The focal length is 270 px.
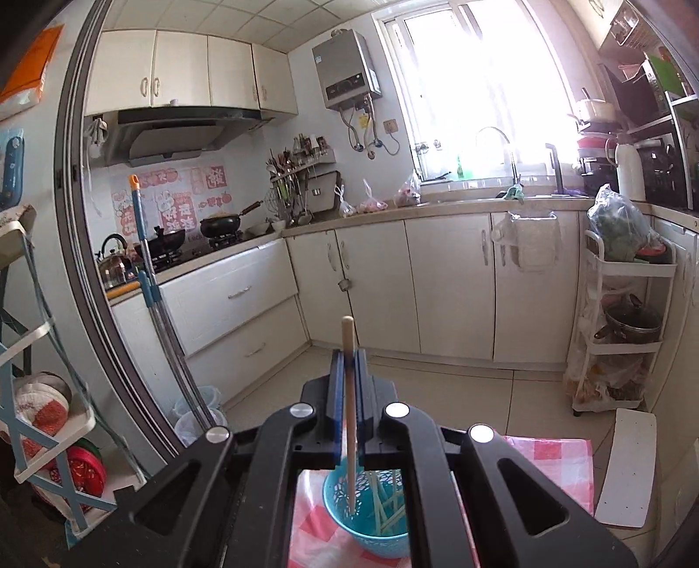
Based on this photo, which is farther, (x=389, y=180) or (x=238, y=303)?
(x=389, y=180)

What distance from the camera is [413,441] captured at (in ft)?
0.213

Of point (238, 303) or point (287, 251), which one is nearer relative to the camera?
point (238, 303)

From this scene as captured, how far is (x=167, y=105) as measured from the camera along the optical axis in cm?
82.1

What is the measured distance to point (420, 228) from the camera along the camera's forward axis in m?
1.080

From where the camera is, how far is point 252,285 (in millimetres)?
1306

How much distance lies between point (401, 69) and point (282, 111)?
35.09 inches

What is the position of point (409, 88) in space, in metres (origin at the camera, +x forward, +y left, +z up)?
(1.329, -0.383, 1.307)

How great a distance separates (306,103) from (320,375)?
189.4 cm

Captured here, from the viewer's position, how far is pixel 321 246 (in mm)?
1378

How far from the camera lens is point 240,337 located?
4.189 ft

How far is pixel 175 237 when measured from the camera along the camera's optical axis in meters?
1.122

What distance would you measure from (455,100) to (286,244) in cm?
136.3

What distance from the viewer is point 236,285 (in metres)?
1.216

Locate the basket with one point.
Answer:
[371,515]

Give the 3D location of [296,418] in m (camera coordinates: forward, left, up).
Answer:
(0.075, 0.016, -0.038)

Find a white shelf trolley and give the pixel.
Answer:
(625, 332)

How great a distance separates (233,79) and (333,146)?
86.9 cm

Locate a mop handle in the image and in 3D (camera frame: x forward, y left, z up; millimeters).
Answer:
[152,279], at (490, 446, 30)

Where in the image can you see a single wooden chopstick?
[350, 415]

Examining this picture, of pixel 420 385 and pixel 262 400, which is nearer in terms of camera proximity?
pixel 420 385
